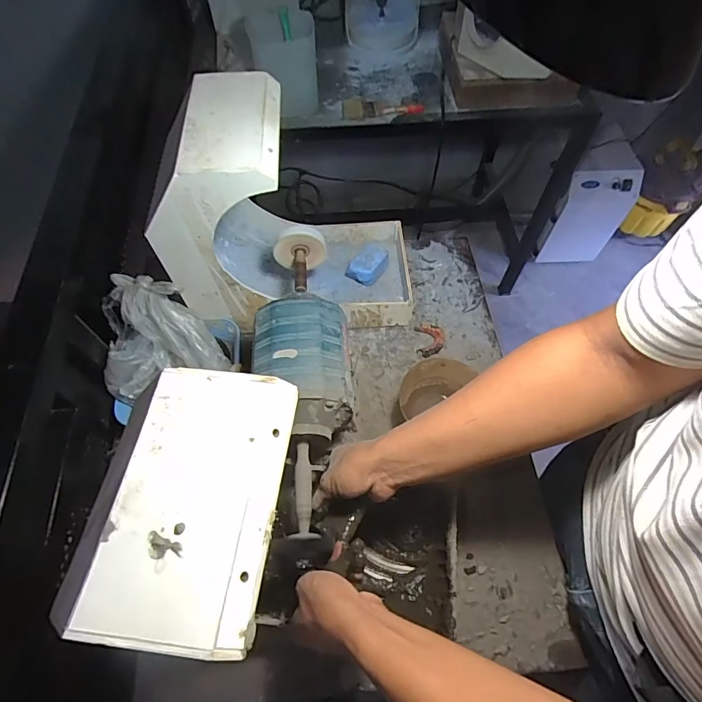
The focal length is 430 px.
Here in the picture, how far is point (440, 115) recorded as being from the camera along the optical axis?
106.6 cm

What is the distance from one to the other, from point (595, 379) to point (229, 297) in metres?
0.503

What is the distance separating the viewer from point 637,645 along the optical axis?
1.200ft

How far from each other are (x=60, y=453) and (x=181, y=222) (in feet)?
1.212

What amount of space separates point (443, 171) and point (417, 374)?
1317 mm

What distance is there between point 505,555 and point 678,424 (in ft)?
1.031

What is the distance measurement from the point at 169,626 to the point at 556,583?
1.638ft

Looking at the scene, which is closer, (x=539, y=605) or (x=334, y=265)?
(x=539, y=605)

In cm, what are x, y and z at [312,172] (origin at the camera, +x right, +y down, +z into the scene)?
(-15.2, -70.4, 171.2)

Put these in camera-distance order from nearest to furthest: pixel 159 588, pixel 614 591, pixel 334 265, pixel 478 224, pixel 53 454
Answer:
pixel 159 588 → pixel 614 591 → pixel 53 454 → pixel 334 265 → pixel 478 224

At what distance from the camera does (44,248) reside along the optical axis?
22.68 inches

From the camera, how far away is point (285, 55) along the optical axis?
97.2 cm

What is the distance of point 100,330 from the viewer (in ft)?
2.118

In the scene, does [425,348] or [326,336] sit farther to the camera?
[425,348]

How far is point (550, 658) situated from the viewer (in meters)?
0.524

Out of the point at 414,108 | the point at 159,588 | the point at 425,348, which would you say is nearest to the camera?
the point at 159,588

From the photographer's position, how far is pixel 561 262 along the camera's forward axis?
5.512 feet

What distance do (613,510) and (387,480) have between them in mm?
219

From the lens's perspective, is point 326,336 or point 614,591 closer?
point 614,591

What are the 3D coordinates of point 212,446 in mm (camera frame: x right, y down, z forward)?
(-104, 72, 326)

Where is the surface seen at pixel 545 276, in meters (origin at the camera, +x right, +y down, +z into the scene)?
(0.755, -0.289, 1.683)

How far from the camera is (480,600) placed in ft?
1.829

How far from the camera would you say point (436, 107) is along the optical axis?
1064 mm
